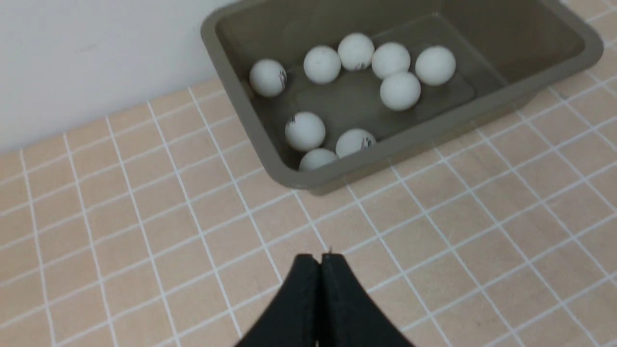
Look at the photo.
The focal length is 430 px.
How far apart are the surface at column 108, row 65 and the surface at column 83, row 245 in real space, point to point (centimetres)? roughly 18.1 centimeters
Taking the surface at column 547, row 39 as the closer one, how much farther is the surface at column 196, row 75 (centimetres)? Around 10.2 centimeters, I think.
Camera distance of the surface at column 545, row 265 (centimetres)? Looks like 36.1 centimeters.
